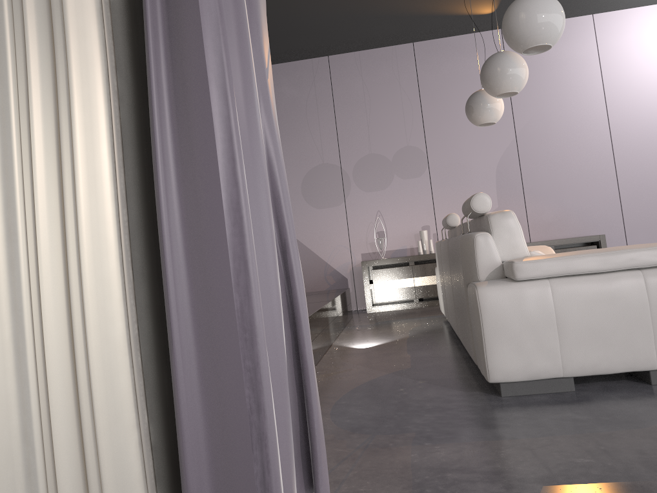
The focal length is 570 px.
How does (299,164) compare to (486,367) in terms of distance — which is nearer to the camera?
(486,367)

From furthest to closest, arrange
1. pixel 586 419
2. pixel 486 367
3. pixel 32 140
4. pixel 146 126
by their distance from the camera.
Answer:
1. pixel 486 367
2. pixel 586 419
3. pixel 146 126
4. pixel 32 140

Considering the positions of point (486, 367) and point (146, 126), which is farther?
point (486, 367)

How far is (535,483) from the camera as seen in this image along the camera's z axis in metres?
1.48

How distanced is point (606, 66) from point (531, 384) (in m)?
5.22

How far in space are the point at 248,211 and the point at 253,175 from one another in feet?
0.34

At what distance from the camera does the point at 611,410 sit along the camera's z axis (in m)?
1.99

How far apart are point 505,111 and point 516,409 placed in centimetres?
493

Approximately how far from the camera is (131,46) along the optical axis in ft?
3.32

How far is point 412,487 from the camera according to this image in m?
1.54

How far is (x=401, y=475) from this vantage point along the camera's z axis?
1.64 meters

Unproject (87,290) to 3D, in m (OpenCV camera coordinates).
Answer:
(-0.35, 0.06, 0.84)

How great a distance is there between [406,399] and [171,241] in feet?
5.90

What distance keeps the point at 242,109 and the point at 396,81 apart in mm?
5829

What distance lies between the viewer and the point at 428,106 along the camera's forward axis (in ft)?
21.3

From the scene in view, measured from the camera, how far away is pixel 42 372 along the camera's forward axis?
27.3 inches

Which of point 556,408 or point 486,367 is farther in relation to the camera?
point 486,367

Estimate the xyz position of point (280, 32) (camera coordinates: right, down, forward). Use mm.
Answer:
(-497, -2212, 5812)

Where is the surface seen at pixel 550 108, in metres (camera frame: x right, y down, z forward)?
(2.48, -1.55, 6.32)

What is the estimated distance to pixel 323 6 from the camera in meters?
5.32

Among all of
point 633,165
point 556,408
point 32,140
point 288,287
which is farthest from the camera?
point 633,165

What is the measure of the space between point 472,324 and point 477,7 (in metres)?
4.36

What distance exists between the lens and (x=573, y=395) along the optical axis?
87.5 inches
